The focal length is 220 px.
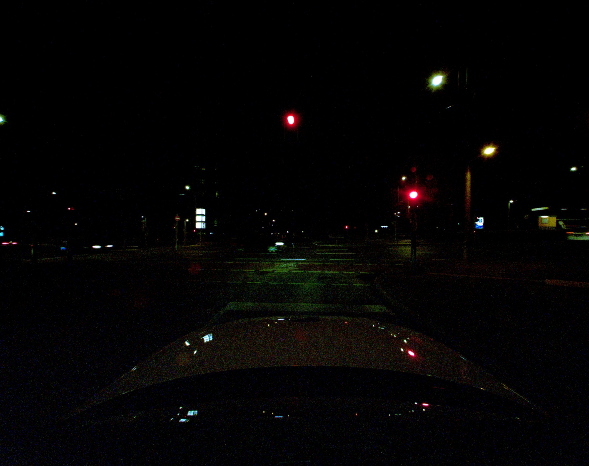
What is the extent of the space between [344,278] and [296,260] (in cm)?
532

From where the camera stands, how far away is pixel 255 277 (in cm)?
783

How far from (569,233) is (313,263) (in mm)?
21717

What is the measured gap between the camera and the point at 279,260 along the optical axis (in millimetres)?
13042

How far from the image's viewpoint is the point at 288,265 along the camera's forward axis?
10671mm

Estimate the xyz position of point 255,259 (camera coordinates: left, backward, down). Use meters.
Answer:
(2.62, -13.48, 1.67)

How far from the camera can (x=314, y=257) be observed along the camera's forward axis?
47.8 feet

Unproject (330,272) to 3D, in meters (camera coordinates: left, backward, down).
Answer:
(-1.26, -8.82, 1.62)

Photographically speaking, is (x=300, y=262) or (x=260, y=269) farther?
(x=300, y=262)

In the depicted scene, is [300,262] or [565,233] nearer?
[300,262]

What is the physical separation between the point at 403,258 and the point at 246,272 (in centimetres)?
976

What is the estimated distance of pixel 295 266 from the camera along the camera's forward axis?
409 inches

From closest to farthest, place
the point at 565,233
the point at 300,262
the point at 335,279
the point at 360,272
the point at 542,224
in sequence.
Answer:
the point at 335,279, the point at 360,272, the point at 300,262, the point at 565,233, the point at 542,224

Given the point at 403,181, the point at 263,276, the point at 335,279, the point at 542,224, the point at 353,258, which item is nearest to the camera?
the point at 335,279

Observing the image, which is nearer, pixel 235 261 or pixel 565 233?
pixel 235 261

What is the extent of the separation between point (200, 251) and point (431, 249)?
20.4m

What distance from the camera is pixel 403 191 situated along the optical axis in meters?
48.5

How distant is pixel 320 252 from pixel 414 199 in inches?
403

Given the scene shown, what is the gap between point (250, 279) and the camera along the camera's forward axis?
749cm

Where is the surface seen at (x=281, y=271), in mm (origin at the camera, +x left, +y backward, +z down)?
(682, -8999, 1604)

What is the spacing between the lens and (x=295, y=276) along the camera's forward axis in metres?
8.05

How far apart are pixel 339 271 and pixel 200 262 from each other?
7.85 meters

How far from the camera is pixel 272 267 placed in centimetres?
1005
